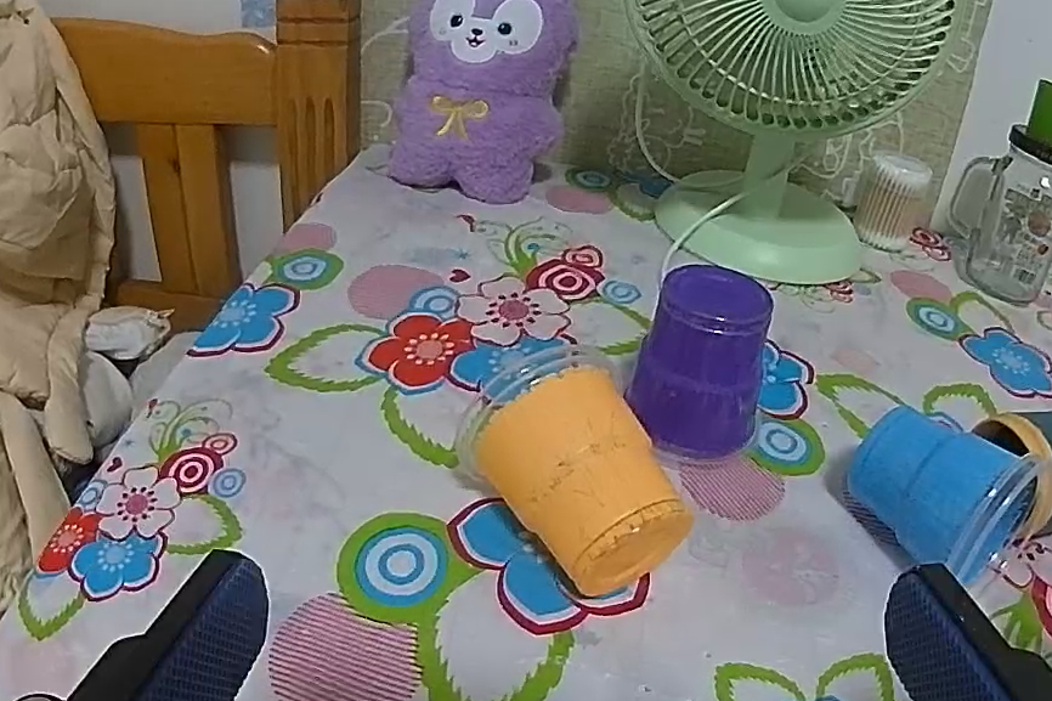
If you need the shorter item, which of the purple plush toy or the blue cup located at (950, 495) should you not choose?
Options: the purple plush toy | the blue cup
the purple plush toy
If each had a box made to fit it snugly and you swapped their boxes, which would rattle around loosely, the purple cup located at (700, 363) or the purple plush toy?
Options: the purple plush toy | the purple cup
the purple cup
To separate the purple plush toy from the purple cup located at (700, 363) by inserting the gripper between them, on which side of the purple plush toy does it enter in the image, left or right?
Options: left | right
right
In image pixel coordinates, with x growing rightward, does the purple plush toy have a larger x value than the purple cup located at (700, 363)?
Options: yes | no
no
